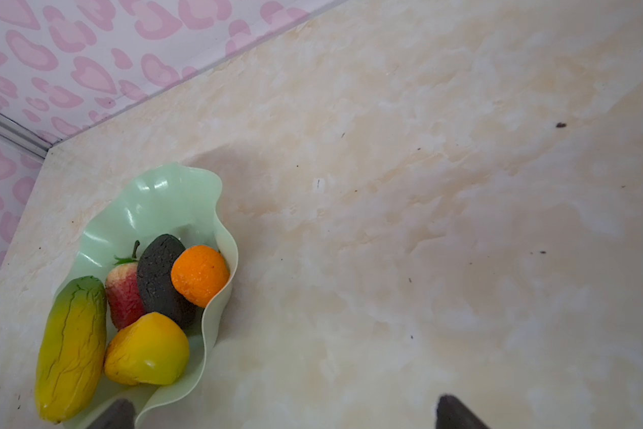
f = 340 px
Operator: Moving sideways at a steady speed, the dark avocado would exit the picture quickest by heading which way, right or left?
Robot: left
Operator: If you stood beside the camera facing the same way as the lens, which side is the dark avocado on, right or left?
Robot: left
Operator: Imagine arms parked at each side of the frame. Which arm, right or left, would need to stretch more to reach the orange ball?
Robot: right
